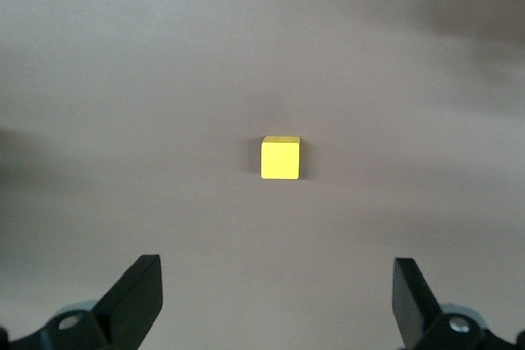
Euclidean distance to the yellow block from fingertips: 36.2 cm
